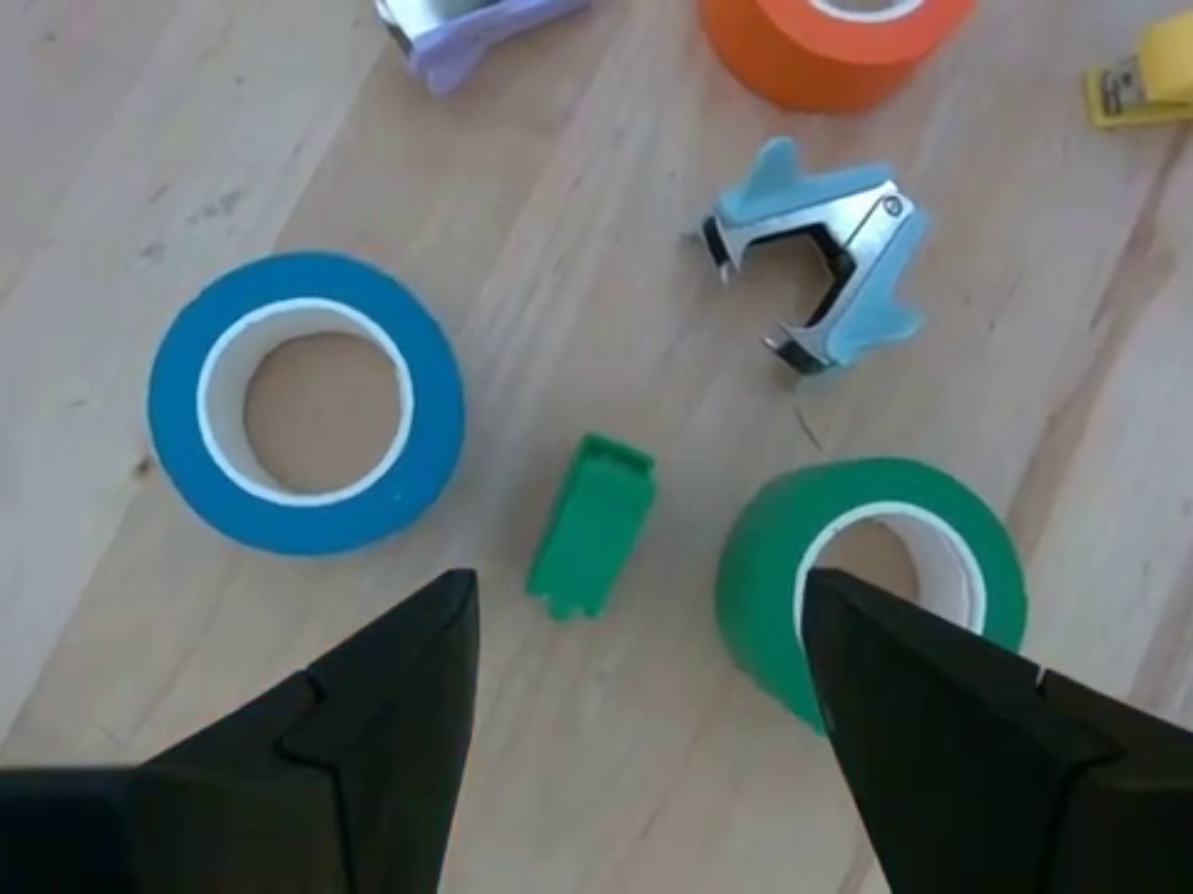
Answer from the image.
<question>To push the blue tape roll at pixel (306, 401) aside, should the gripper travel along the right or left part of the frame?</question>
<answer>Left</answer>
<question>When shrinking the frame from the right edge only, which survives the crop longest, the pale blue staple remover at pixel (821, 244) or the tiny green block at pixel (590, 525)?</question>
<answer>The tiny green block</answer>
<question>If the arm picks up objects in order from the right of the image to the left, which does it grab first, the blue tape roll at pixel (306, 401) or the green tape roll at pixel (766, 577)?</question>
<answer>The green tape roll</answer>
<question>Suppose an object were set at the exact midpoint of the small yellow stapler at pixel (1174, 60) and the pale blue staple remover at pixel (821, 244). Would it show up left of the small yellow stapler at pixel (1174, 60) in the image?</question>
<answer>Yes</answer>
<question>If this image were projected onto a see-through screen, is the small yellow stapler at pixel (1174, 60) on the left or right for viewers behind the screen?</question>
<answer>Left</answer>
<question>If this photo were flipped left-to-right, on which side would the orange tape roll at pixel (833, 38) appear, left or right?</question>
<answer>Left</answer>
